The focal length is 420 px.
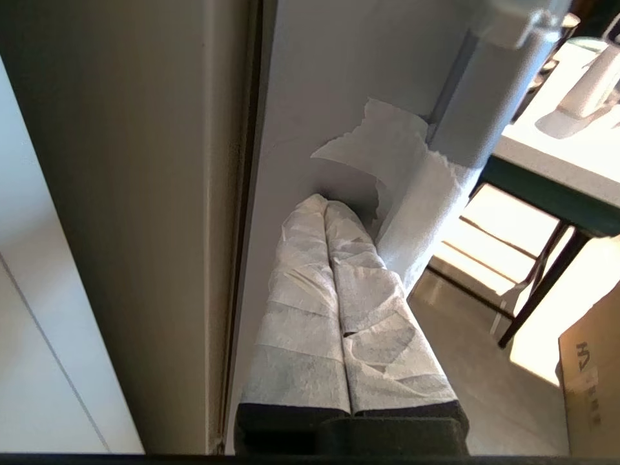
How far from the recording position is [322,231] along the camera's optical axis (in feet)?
0.399

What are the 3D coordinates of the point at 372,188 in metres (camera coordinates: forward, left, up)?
(0.140, -0.020, 0.015)

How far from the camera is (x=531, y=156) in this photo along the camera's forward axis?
0.598 m

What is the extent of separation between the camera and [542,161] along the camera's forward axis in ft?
1.960

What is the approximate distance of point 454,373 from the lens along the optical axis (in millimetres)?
1306

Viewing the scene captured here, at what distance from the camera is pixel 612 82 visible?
51.9 centimetres

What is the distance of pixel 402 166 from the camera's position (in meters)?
0.132

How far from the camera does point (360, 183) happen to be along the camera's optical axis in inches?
5.55

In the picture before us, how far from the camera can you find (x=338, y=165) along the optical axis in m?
0.143

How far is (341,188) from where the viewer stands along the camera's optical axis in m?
0.145
